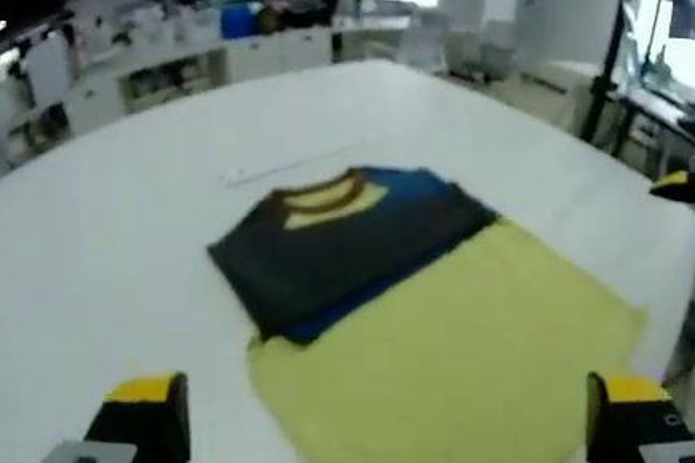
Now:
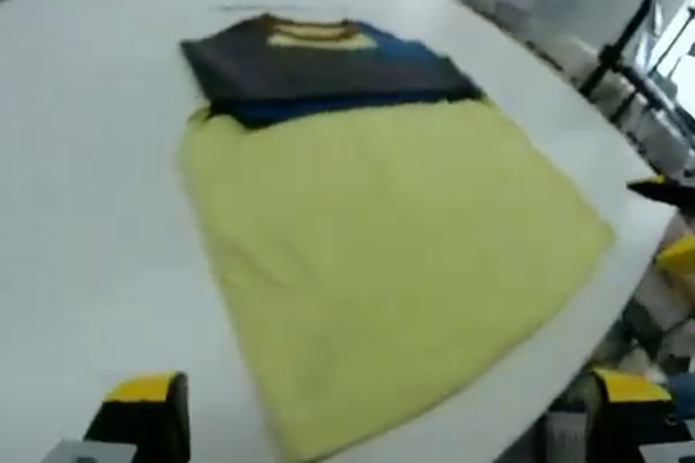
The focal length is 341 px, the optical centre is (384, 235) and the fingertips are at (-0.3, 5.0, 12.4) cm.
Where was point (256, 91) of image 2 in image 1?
[297, 307]
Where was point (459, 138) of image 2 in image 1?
[485, 277]
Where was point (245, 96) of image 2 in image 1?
[289, 316]
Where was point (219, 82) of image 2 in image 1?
[262, 305]
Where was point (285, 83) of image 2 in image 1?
[319, 287]
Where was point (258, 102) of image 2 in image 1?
[302, 318]
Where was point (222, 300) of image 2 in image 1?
out of view
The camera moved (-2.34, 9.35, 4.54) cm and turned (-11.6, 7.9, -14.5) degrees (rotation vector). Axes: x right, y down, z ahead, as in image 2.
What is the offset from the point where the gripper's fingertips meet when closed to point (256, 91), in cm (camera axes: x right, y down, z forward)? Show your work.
In image 1: (297, 307)
Lens distortion: too large to triangulate
Depth by eye ~ 24.7 cm
Right of the camera ~ -10.5 cm
Down from the camera ~ -11.7 cm
From the fingertips = (right, down, depth) - fingertips = (-10.5, -11.7, 24.7) - (-0.3, 5.0, 12.4) = (-10.2, -16.7, 12.3) cm
Is that point where the fingertips would close? no
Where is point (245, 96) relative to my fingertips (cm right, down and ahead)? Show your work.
In image 1: (289, 316)
Lens distortion: too large to triangulate
Depth by eye ~ 23.7 cm
Right of the camera ~ -11.0 cm
Down from the camera ~ -10.9 cm
From the fingertips = (right, down, depth) - fingertips = (-11.0, -10.9, 23.7) - (-0.3, 5.0, 12.4) = (-10.7, -15.9, 11.3) cm
Is that point where the fingertips would close? no
